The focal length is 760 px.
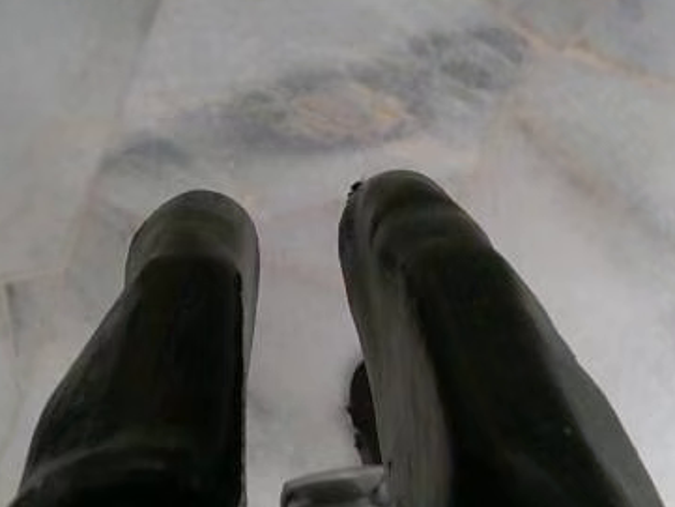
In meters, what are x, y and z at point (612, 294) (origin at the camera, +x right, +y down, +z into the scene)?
(0.214, 0.033, 0.605)

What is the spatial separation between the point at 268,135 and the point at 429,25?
159 millimetres

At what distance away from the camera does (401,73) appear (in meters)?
0.632

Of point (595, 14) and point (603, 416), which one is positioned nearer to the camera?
point (603, 416)

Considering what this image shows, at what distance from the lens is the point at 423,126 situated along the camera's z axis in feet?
2.057

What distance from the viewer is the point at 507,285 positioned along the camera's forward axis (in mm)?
78

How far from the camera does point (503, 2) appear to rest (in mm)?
622

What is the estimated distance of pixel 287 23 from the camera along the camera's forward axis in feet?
2.129

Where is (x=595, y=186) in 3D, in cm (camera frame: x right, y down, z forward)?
(20.1, -5.2, 60.8)

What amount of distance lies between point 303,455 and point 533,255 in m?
0.249

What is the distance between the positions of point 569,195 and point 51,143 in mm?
454

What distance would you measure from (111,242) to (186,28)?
0.651 ft

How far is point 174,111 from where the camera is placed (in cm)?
66.4

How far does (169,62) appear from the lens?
0.667 metres

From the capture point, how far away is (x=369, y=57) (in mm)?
636

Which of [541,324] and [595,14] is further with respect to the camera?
[595,14]

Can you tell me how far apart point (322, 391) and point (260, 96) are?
25.5 cm

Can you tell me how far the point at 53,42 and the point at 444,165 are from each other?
14.73 inches

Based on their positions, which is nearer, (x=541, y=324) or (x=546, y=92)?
(x=541, y=324)

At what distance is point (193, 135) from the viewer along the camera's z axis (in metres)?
0.659

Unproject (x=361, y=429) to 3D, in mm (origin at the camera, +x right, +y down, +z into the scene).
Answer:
(20, 145, 625)
